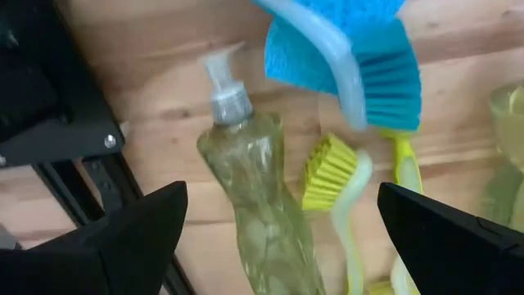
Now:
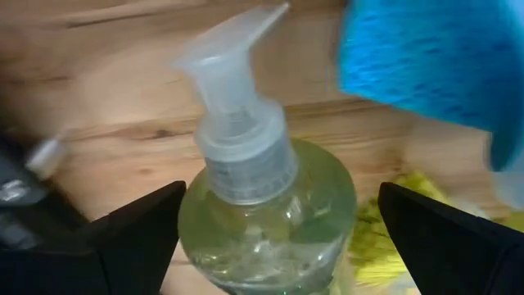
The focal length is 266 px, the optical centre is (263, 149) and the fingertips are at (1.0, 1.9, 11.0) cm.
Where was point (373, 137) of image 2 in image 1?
[299, 111]
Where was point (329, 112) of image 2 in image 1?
[271, 97]
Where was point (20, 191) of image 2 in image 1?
[113, 142]
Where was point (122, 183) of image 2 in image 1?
[159, 150]
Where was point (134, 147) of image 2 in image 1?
[169, 125]
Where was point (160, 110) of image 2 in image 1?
[187, 99]
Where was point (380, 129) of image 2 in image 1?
[301, 106]
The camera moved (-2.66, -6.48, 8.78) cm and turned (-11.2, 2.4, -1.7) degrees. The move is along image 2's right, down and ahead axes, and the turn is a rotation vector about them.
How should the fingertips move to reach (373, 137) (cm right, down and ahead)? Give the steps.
In image 1: (299, 111)
Lens distortion: small
With the camera's turn undone = (299, 111) rotated by (11.2, -2.4, 1.7) degrees = (291, 57)
Disparity in x = 291 - 373 = -82 px
Pixels from centre = 291 - 263 = 28 px
Depth = (focal length * move right - pixels from centre * move ahead) / disparity = (266 * (-2.66) - 28 * 8.78) / (-82) = (-707.56 - 245.84) / (-82) = -953.4 / (-82) = 11.6 cm
Right of the camera = (x - centre x) * depth / focal length = (373 - 263) * 11.6 / 266 = 4.8 cm
Down from the camera = (y - centre y) * depth / focal length = (137 - 149) * 11.6 / 266 = -0.5 cm
From the fingertips = (right, down, depth) - fingertips = (4.8, -0.5, 11.6) - (1.0, 1.9, 11.0) = (3.8, -2.4, 0.6) cm
Between the fingers? no
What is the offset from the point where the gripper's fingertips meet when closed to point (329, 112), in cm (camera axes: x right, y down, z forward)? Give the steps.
In image 1: (271, 97)
Lens distortion: small
With the camera's turn undone = (271, 97) rotated by (11.2, -2.4, 1.7) degrees = (262, 40)
Disparity in y = 40 - 112 = -72 px
Pixels from centre = 40 - 149 = -109 px
Depth = (focal length * move down - pixels from centre * move ahead) / disparity = (266 * (-6.48) - (-109) * 8.78) / (-72) = (-1723.68 - (-957.02)) / (-72) = -766.66 / (-72) = 10.6 cm
Right of the camera = (x - centre x) * depth / focal length = (329 - 263) * 10.6 / 266 = 2.6 cm
Down from the camera = (y - centre y) * depth / focal length = (112 - 149) * 10.6 / 266 = -1.5 cm
From the fingertips = (right, down, depth) - fingertips = (2.6, -1.5, 10.6) - (1.0, 1.9, 11.0) = (1.6, -3.4, -0.4) cm
Between the fingers? no
